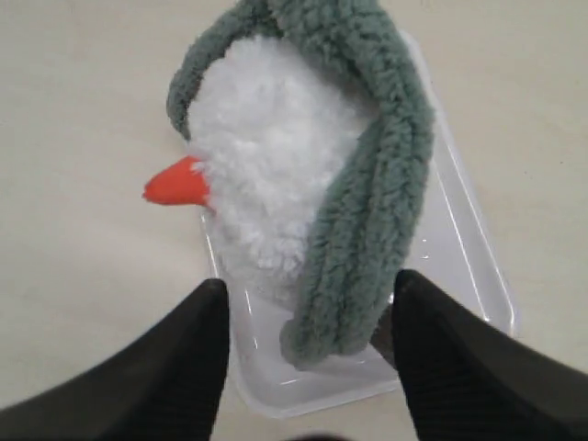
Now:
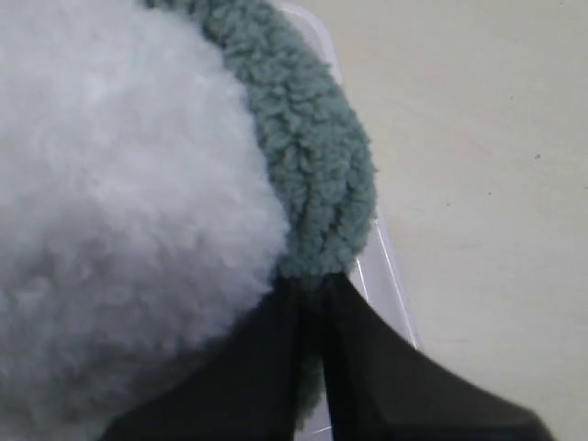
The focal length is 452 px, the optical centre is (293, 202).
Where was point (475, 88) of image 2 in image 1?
[548, 74]
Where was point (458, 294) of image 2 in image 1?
[538, 243]
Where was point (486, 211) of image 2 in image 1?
[561, 176]
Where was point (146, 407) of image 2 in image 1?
on the gripper
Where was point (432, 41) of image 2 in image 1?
[508, 38]
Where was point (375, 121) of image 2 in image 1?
[461, 107]
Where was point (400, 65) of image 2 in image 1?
[481, 60]
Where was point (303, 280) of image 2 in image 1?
moved
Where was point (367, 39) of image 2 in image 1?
[453, 42]
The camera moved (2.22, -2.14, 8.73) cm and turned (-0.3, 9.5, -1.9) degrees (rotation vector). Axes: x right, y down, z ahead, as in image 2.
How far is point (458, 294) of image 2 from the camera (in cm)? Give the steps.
Match in image 1: (538, 243)
Lens distortion: small
Corrected for the turn = (538, 243) rotated by (0.3, -9.5, 1.9) degrees = (447, 244)
Disparity in y = 244 - 294 = -50 px
Pixels from centre = 244 - 202 = 42 px
Depth = (focal length * move down - pixels from centre * move ahead) / disparity = (452 * (-2.14) - 42 * 8.73) / (-50) = (-967.28 - 366.66) / (-50) = -1333.94 / (-50) = 26.7 cm
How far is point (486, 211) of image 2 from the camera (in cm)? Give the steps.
Match in image 1: (561, 176)
Lens distortion: small
Corrected for the turn = (561, 176) rotated by (0.3, -9.5, 1.9) degrees = (469, 183)
Disparity in y = 183 - 211 = -28 px
Pixels from centre = 183 - 202 = -19 px
Depth = (focal length * move down - pixels from centre * move ahead) / disparity = (452 * (-2.14) - (-19) * 8.73) / (-28) = (-967.28 - (-165.87)) / (-28) = -801.41 / (-28) = 28.6 cm
